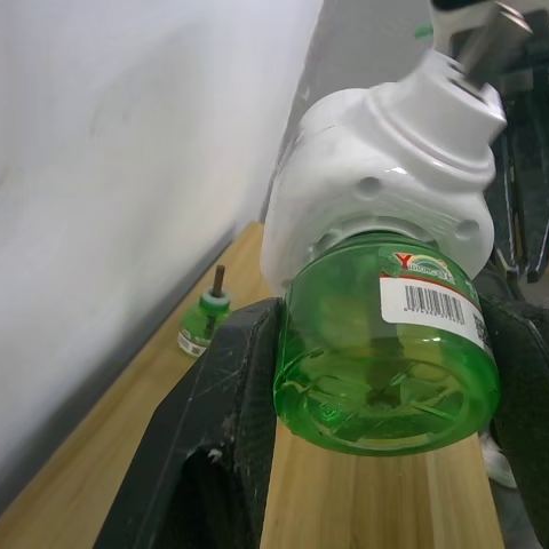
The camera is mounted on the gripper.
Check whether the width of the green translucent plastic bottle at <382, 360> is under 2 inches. yes
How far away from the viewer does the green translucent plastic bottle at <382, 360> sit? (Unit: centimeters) 7.5 centimeters from the camera.
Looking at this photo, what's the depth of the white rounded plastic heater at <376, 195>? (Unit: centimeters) Around 9.4 centimeters.
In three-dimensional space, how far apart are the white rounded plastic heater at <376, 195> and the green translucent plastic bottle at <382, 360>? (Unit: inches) 1.4 inches or so.
